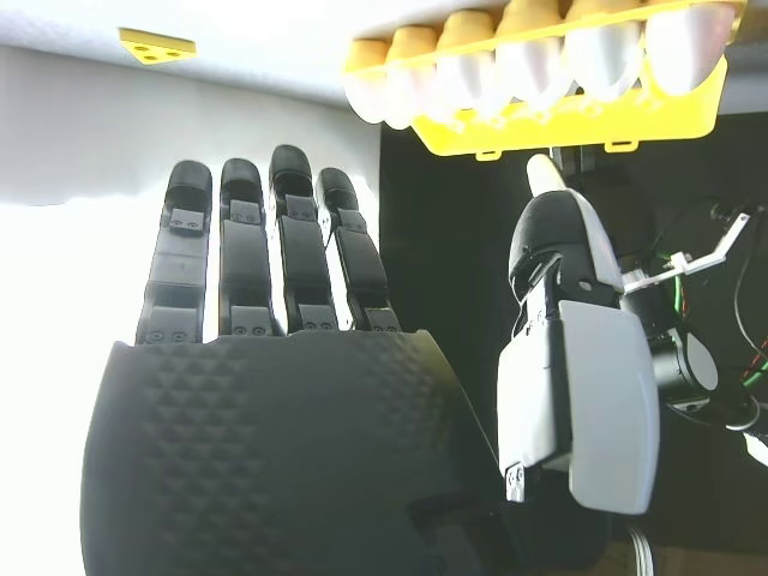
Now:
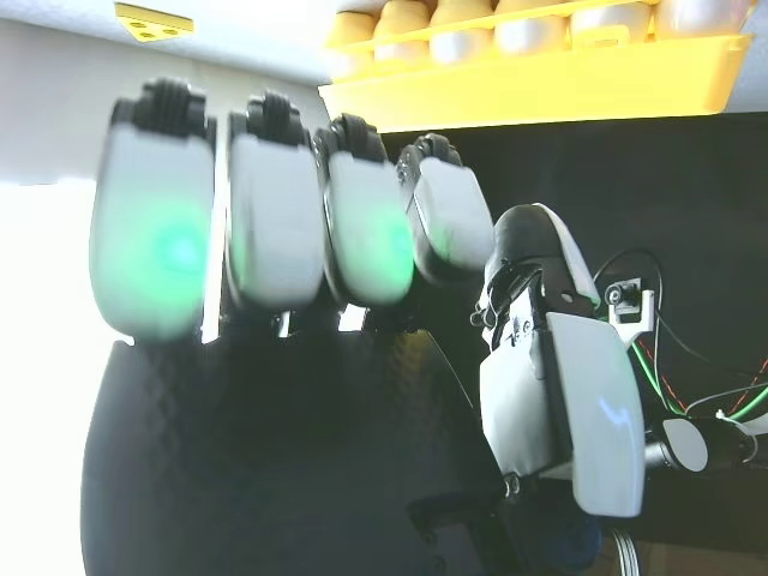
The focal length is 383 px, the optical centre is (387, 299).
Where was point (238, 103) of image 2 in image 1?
[241, 125]
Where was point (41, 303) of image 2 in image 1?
[50, 322]
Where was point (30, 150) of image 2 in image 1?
[38, 173]
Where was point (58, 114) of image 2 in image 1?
[65, 137]
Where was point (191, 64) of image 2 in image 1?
[193, 84]
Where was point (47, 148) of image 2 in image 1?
[55, 170]
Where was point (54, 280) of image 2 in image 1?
[63, 299]
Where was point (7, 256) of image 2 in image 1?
[17, 277]
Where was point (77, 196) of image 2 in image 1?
[84, 216]
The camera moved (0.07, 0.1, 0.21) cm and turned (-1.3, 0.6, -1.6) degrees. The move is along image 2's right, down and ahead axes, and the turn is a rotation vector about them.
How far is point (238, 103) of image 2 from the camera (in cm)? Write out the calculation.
In image 1: (241, 125)
Lens distortion: small
With the camera's turn undone = (241, 125) rotated by (1.3, -0.6, 1.6) degrees = (240, 110)
Parallax in y = 110 - 103 = 7 px, too small to triangulate
Depth by eye ≈ 42.5 cm
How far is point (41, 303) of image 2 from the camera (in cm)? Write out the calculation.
In image 1: (50, 322)
Lens distortion: too large to triangulate
Depth by eye ≈ 32.2 cm
